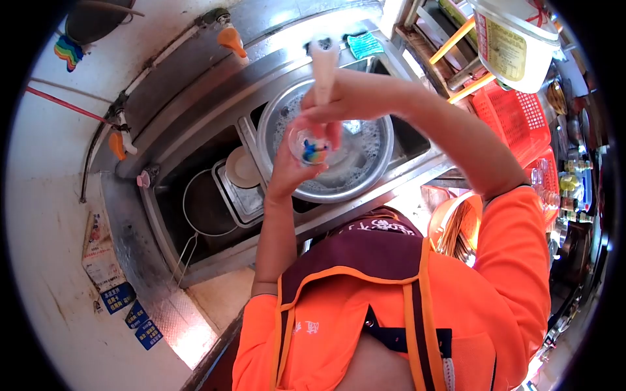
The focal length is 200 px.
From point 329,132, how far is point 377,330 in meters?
0.230

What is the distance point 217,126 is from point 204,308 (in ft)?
2.197

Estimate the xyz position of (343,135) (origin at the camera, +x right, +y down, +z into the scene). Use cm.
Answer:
(9.3, -17.4, 52.6)

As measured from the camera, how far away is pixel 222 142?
653 millimetres

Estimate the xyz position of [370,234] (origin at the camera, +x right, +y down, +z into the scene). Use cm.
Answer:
(8.8, 5.1, 28.2)

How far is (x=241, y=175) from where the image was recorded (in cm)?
65.5

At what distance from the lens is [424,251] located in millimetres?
213

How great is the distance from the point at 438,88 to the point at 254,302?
77.9cm

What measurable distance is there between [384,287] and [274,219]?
221 mm

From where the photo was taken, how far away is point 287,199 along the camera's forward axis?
14.06 inches

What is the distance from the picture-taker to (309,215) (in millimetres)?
504

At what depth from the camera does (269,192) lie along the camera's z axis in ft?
1.139

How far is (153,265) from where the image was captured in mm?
516

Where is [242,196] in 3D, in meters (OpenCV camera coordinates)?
(-0.235, -0.010, 0.670)

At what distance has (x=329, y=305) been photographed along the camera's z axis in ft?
0.704

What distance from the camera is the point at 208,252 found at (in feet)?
2.546

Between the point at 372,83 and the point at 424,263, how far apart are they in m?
0.196
